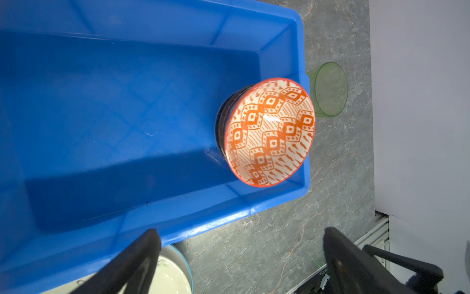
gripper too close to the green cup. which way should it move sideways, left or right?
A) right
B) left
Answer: B
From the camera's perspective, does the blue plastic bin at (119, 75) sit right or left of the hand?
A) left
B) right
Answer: A
